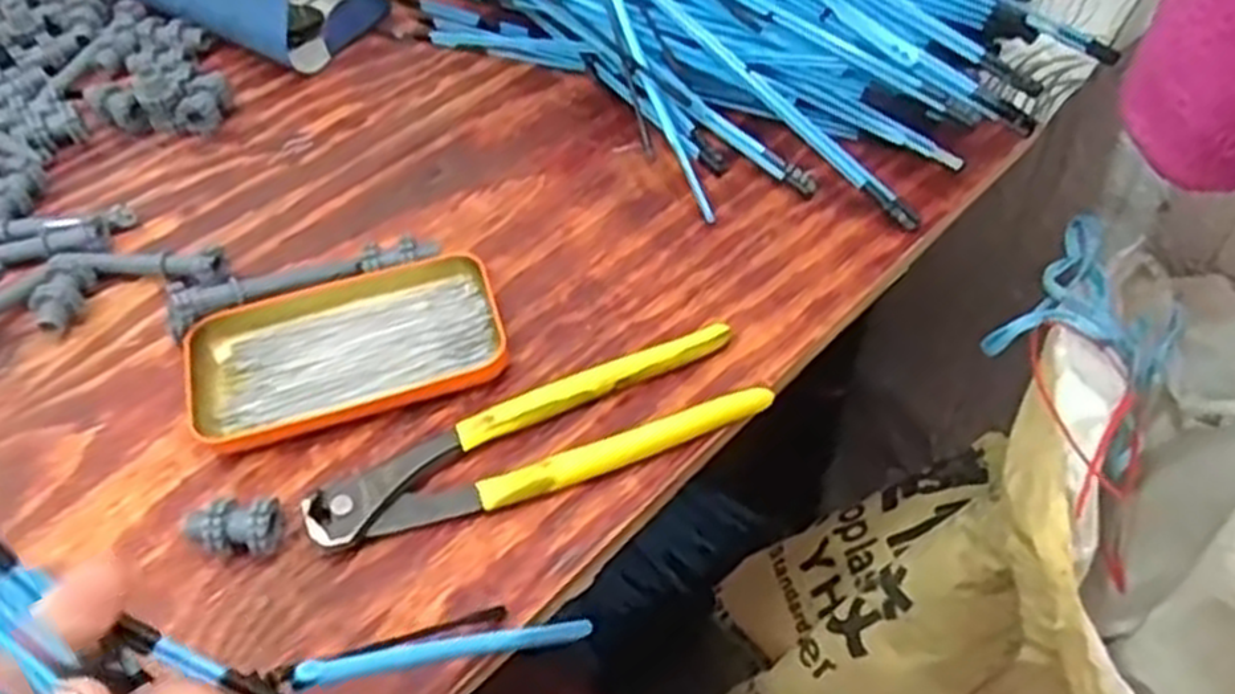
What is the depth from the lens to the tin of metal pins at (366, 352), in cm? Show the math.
Opposite edges: (186, 395), (499, 311)
Real size across the view ≈ 15.3 cm
Apparent size = √((499 − 186)² + (395 − 311)²) = 324 px
Focal length ≈ 1020 px
Distance from the camera = focal length × real size / apparent size = 1020 × 15.3 / 324 = 48.2 cm
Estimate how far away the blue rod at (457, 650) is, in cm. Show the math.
Opposite edges: (291, 677), (593, 625)
Real size across the view ≈ 11.4 cm
Apparent size = √((593 − 291)² + (677 − 625)²) = 306 px
Distance from the camera = focal length × real size / apparent size = 1020 × 11.4 / 306 = 38.0 cm
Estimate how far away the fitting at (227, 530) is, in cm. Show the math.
Opposite edges: (182, 526), (283, 526)
Real size across the view ≈ 4.3 cm
Apparent size = 283 − 182 = 101 px
Distance from the camera = focal length × real size / apparent size = 1020 × 4.3 / 101 = 43.4 cm
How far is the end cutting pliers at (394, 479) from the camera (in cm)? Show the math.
Opposite edges: (319, 547), (760, 388)
Real size across the view ≈ 20.4 cm
Apparent size = √((760 − 319)² + (547 − 388)²) = 469 px
Distance from the camera = focal length × real size / apparent size = 1020 × 20.4 / 469 = 44.4 cm
